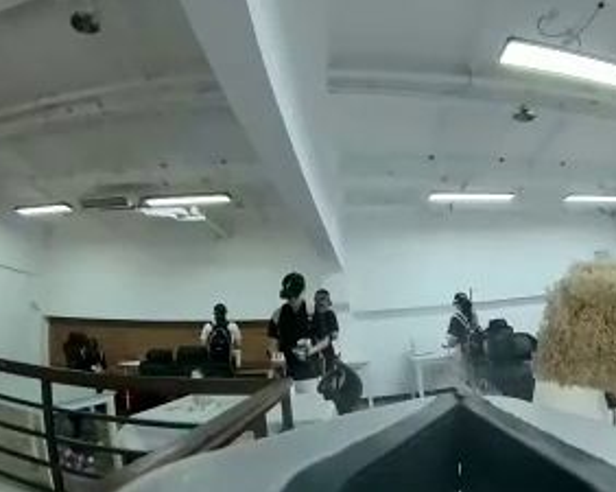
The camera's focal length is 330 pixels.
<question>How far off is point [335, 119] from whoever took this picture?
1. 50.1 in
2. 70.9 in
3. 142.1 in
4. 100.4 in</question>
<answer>3</answer>
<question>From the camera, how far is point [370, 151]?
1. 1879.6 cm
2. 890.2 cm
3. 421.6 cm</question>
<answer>3</answer>
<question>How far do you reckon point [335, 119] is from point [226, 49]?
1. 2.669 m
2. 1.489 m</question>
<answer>1</answer>
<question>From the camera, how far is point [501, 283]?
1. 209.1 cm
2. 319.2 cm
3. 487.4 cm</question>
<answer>3</answer>
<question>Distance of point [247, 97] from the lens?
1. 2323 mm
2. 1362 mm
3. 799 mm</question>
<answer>2</answer>
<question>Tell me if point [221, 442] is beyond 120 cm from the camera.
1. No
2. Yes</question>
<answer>1</answer>
